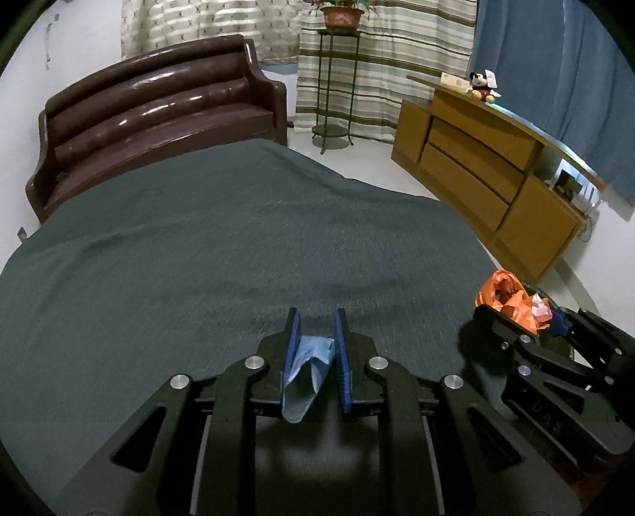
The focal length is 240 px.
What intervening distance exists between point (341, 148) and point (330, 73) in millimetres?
621

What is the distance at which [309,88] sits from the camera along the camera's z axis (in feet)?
5.650

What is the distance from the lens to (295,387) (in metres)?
0.076

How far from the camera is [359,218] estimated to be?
0.833 ft

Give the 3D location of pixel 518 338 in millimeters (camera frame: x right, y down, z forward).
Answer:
(105, 43, 92)

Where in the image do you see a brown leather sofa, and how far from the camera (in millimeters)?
(154,115), 1244 millimeters

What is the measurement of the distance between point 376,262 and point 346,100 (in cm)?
193.7

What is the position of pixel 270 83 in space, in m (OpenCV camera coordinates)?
(-0.327, -1.169, 1.329)

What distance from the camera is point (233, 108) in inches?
58.09

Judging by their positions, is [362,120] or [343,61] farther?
[362,120]

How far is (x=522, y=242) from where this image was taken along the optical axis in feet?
2.795

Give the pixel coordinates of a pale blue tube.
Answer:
(306, 371)

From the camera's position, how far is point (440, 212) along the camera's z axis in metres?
0.277

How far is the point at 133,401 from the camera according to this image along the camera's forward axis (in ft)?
0.373

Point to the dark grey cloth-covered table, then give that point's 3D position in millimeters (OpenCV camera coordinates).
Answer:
[198, 246], at (-116, -10, 215)

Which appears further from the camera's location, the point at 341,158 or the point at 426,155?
the point at 341,158

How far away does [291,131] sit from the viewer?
6.568ft

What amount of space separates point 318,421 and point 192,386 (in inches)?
3.71

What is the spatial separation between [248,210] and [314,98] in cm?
198.5
